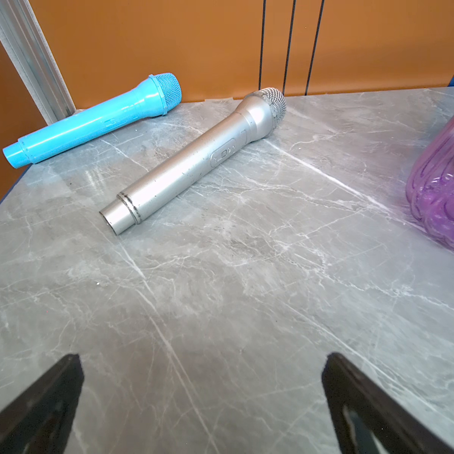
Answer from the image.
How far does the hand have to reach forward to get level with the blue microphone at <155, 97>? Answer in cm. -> ~31.2 centimetres
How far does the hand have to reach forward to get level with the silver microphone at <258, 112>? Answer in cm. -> ~23.4 centimetres
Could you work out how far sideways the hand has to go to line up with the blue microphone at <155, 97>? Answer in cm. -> left 6.5 centimetres
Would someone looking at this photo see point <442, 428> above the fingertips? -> no
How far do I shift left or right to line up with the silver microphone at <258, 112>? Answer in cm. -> right 5.9 centimetres
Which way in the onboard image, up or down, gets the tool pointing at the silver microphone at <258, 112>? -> up
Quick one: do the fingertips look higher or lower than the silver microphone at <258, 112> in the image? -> lower
